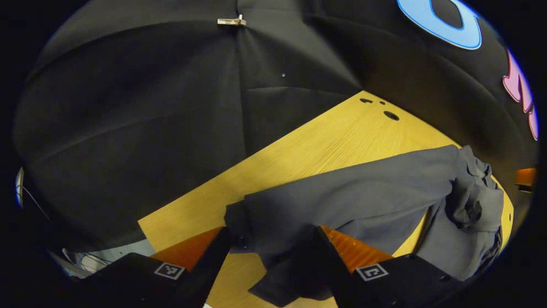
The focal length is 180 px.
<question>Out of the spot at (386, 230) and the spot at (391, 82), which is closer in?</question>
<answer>the spot at (386, 230)</answer>
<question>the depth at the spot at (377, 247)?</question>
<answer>15.3 cm</answer>
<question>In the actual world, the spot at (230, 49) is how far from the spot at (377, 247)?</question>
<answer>64.5 cm</answer>
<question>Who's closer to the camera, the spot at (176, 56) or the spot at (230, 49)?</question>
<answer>the spot at (176, 56)</answer>
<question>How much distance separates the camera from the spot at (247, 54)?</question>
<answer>49.8 cm</answer>
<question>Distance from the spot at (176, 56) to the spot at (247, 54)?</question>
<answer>23.6 cm</answer>
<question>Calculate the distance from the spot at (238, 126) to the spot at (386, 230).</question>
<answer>60.0 cm</answer>
